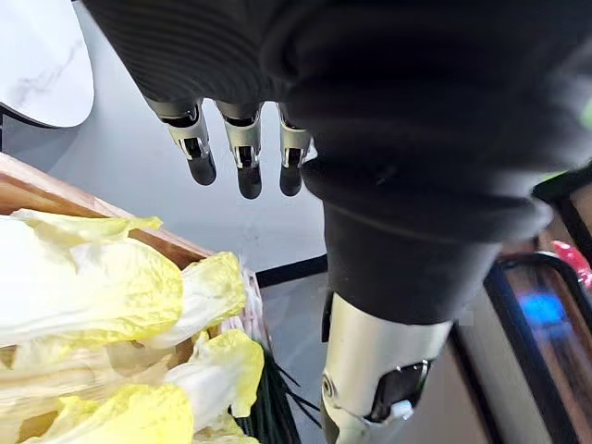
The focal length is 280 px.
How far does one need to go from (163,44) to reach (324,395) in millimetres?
144

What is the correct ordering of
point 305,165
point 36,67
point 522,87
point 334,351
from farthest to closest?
point 36,67 > point 334,351 > point 305,165 > point 522,87

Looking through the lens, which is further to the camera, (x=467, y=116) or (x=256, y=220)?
(x=256, y=220)

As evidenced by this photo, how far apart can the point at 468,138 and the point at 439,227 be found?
0.017 metres

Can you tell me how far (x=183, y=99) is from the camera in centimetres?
10.6

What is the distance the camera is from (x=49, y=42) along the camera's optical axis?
63.9 centimetres

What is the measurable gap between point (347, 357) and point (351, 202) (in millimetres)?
64

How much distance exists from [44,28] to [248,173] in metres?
0.834

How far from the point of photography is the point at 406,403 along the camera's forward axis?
11.1 cm

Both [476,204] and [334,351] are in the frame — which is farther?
[334,351]

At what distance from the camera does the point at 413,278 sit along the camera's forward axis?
71 mm

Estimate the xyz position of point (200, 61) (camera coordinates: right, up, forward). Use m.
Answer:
(-0.027, 0.044, 0.073)

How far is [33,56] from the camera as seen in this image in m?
0.581

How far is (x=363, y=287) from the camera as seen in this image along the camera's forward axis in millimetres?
79

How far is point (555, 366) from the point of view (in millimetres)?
295

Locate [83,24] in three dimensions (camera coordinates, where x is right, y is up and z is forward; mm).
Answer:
(-672, 631, 839)

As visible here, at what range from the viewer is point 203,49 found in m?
0.068

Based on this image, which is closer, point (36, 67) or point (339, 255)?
point (339, 255)

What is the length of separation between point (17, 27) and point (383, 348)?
889 mm

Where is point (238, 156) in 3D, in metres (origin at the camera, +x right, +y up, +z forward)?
(-0.041, 0.047, 0.176)

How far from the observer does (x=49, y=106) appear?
0.611 meters

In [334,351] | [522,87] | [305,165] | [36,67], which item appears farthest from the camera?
[36,67]
